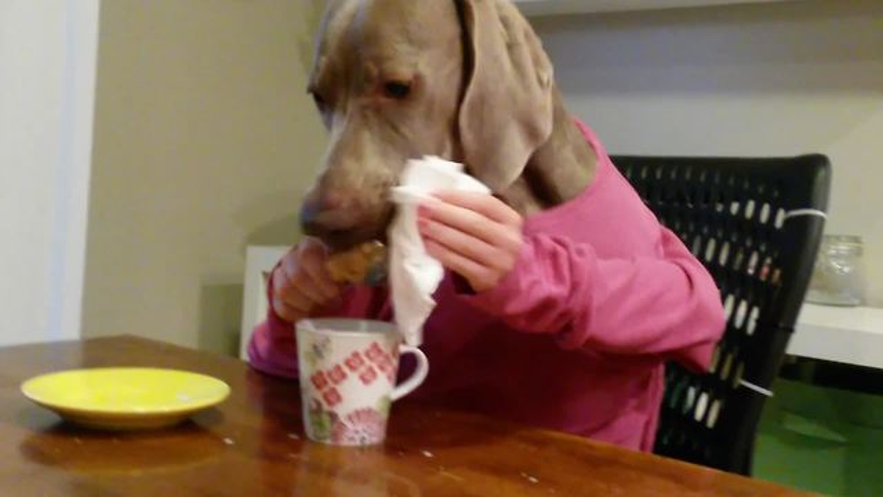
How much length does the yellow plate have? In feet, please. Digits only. 0.6
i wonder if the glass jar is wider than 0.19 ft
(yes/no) yes
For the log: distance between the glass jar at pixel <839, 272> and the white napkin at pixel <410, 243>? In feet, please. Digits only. 3.8
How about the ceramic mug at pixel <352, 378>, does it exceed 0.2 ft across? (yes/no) yes
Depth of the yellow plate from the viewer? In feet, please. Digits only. 4.2
